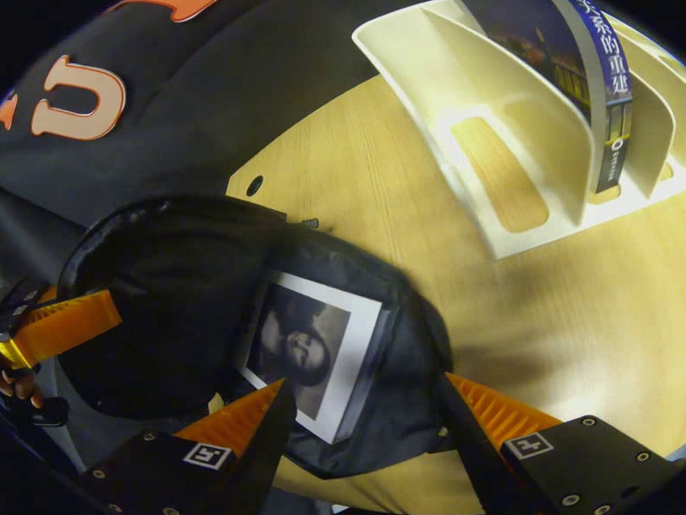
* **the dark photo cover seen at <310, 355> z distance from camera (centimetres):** 24
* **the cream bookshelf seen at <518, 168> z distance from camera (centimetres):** 23
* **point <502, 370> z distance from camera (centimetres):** 18
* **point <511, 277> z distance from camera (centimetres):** 20
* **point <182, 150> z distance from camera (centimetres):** 54
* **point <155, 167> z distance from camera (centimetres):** 56
